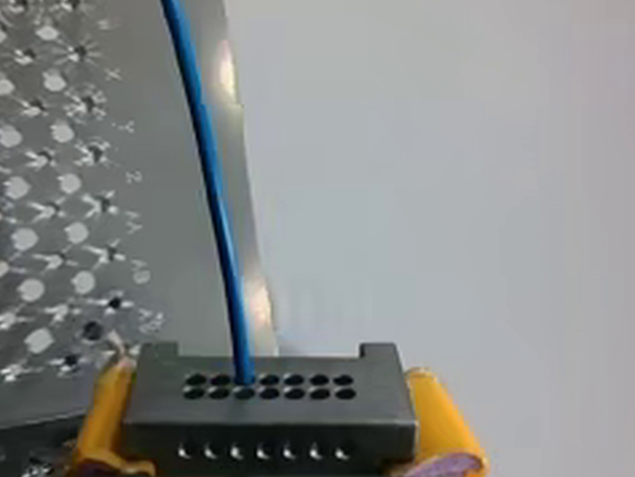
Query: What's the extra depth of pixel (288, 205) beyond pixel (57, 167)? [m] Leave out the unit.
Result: 0.06
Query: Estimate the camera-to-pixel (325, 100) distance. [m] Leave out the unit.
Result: 0.38
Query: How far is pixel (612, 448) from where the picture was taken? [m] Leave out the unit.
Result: 0.43
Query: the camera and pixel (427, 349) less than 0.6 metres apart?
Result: yes
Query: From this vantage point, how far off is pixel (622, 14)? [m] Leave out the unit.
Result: 0.43
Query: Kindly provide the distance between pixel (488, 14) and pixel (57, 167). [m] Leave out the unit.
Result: 0.23
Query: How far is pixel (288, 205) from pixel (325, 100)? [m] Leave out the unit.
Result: 0.05
